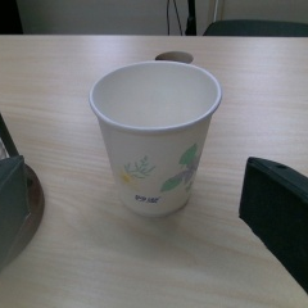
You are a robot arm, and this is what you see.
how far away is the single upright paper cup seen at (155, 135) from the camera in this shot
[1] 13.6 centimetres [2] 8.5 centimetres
[1] 13.6 centimetres
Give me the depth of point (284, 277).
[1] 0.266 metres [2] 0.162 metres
[2] 0.162 metres
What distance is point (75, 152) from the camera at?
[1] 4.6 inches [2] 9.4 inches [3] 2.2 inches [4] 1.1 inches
[2] 9.4 inches
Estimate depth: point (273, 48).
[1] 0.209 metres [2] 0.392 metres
[2] 0.392 metres
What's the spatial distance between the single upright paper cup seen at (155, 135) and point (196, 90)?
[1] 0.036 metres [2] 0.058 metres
[2] 0.058 metres
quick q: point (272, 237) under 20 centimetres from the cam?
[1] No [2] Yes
[2] Yes
